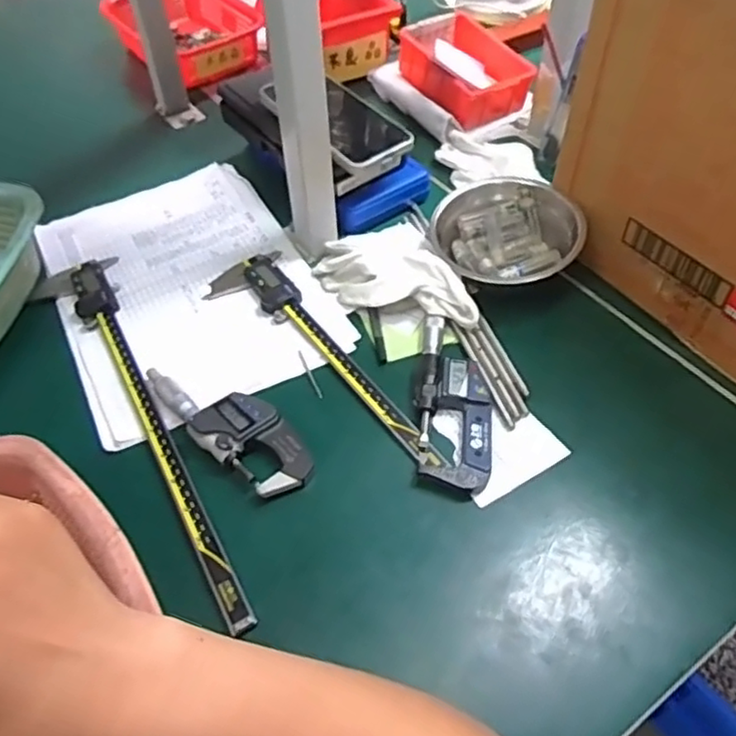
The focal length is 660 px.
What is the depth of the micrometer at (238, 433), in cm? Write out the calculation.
Endpoints: (154, 369), (299, 488)
Actual span ~ 14.1 cm
Span in the image = sqrt((299 - 154)**2 + (488 - 369)**2) = 188 px
Distance = focal length * actual span / span in the image = 660 * 14.1 / 188 = 49.5 cm
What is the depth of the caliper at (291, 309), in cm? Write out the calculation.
Endpoints: (210, 282), (445, 465)
Actual span ~ 24.1 cm
Span in the image = sqrt((445 - 210)**2 + (465 - 282)**2) = 298 px
Distance = focal length * actual span / span in the image = 660 * 24.1 / 298 = 53.4 cm
